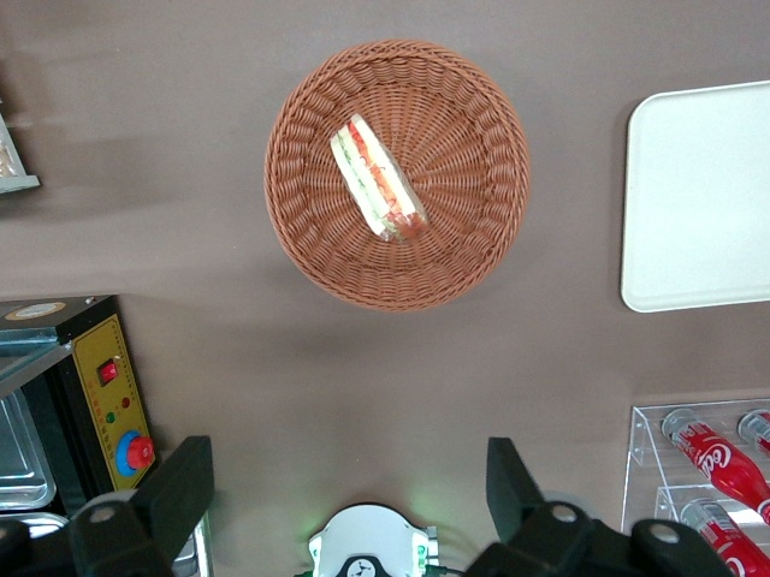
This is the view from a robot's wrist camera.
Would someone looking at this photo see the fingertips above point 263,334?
no

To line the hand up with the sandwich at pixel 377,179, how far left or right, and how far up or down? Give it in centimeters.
right 0.3 cm, then up 11.5 cm

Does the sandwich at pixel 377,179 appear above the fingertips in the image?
yes

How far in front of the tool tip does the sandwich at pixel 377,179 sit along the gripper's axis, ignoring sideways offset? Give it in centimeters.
33.0 cm

